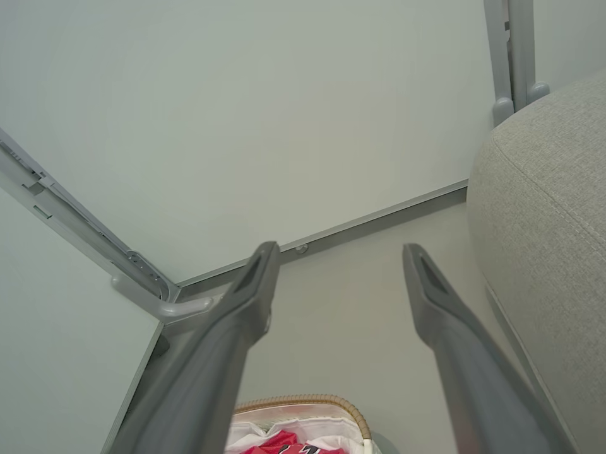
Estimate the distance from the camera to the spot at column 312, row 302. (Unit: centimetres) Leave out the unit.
74.4

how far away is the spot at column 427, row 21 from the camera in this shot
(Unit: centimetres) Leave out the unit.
50.3

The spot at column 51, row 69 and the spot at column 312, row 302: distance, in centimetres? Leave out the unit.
68.9

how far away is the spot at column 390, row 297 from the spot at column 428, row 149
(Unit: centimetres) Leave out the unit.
32.8

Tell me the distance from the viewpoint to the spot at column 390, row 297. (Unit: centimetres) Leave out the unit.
64.7

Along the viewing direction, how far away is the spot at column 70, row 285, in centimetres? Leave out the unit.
66.8

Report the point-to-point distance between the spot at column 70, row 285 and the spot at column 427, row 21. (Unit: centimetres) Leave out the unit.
85.2

